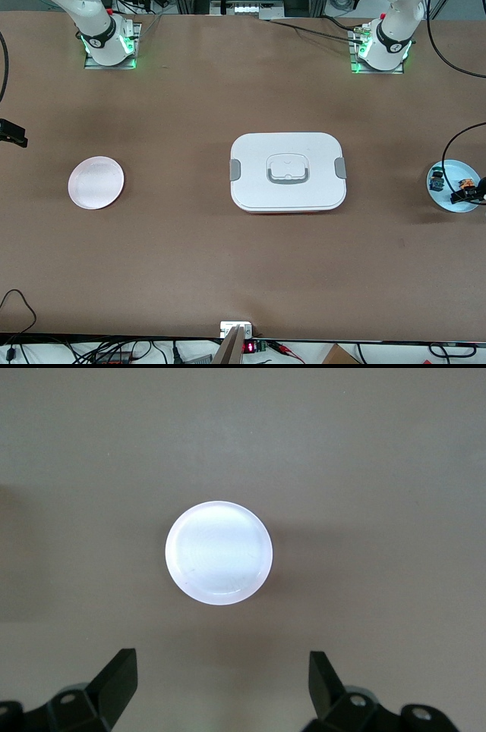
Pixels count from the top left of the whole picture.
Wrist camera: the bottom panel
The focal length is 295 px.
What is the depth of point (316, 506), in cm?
50.2
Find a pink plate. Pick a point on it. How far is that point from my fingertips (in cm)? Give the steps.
Where the fingertips would meet: at (225, 657), depth ≈ 16.4 cm
Pink plate: at (219, 552), depth ≈ 51.9 cm
Forward = object depth - fingertip depth = 51.9 - 16.4 = 35.5 cm
Right of the fingertips ≈ -3.5 cm
Down from the fingertips ≈ -5.7 cm
Straight-line distance = √(forward² + right² + down²) = √(35.5² + (-3.5)² + (-5.7)²) = 36.1 cm
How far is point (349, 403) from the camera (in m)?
0.465
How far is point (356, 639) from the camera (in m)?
0.556
